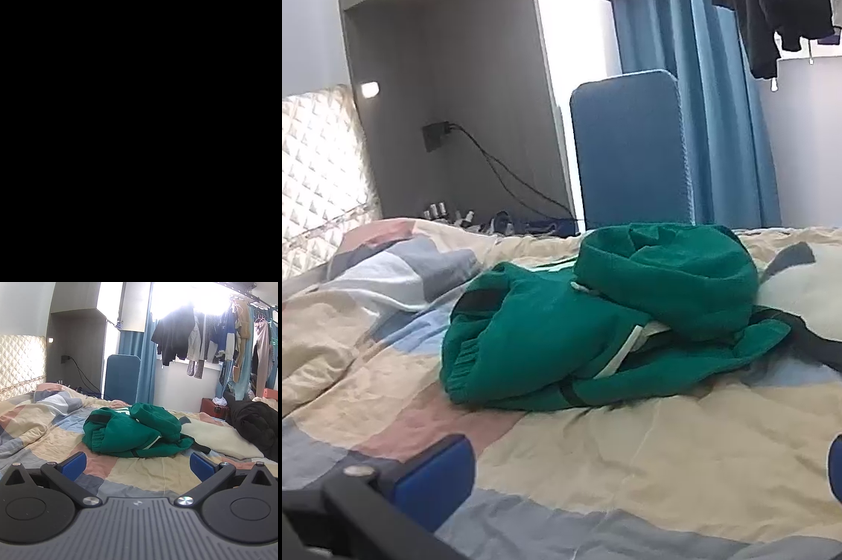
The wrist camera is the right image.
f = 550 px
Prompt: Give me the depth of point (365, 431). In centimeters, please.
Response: Around 66.6 centimeters.

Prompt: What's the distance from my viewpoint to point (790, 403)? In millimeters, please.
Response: Around 491 millimeters.

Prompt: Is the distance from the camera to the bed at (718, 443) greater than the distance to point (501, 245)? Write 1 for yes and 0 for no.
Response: 0

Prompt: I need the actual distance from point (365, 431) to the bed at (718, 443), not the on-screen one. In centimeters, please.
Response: Around 44.3 centimeters.

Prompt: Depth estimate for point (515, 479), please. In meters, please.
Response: Around 0.512 meters.

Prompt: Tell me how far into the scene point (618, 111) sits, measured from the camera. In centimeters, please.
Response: Around 177.1 centimeters.

